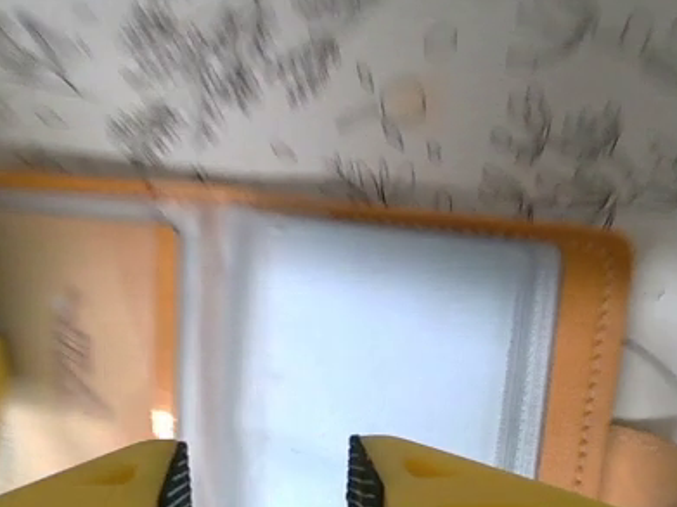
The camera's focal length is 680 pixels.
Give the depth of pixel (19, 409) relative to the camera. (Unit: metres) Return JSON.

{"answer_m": 0.180}

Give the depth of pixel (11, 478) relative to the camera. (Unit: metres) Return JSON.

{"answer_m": 0.187}

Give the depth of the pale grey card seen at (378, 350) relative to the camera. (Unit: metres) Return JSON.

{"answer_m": 0.154}

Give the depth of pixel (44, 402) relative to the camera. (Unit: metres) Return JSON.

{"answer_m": 0.176}

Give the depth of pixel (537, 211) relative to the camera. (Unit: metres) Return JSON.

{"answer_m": 0.139}

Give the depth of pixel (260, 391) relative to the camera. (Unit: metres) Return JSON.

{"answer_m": 0.163}

